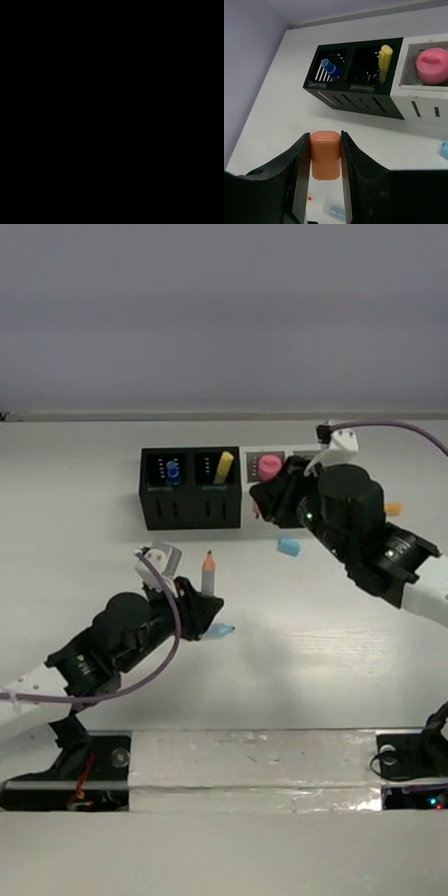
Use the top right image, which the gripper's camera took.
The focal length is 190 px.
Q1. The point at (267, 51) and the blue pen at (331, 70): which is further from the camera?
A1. The point at (267, 51).

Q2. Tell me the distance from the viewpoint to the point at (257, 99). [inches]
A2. ~27.1 in.

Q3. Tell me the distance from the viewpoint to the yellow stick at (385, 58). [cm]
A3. ~31.4 cm.

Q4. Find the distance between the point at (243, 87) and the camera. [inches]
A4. ~26.5 in.

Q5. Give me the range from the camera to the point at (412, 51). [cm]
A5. ~30.4 cm.

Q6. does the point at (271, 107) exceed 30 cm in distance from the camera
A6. Yes.

